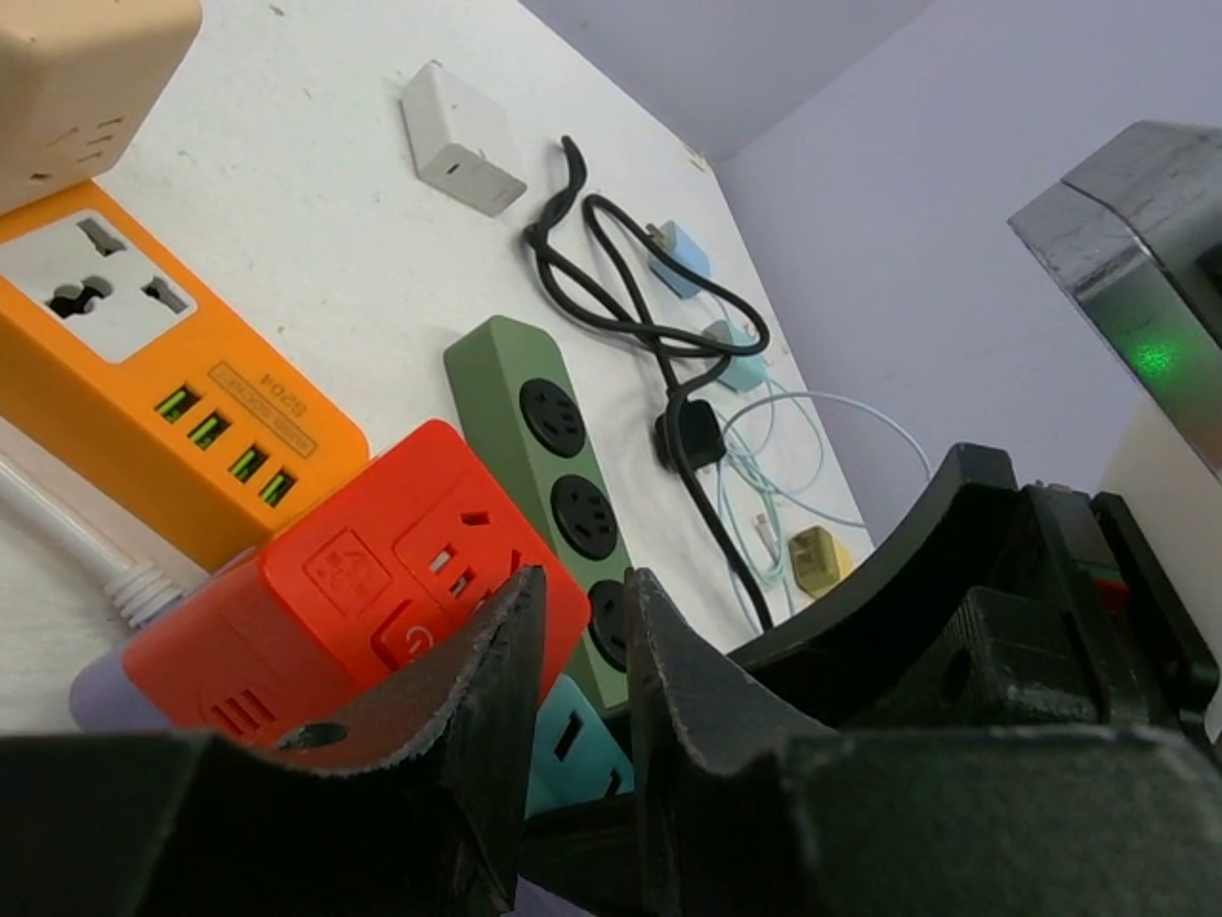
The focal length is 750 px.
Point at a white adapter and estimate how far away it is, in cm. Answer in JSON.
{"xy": [464, 151], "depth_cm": 35.9}
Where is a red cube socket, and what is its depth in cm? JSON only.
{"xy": [392, 562], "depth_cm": 13.9}
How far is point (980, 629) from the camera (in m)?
0.100
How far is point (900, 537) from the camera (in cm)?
15.1
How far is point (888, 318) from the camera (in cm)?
74.8
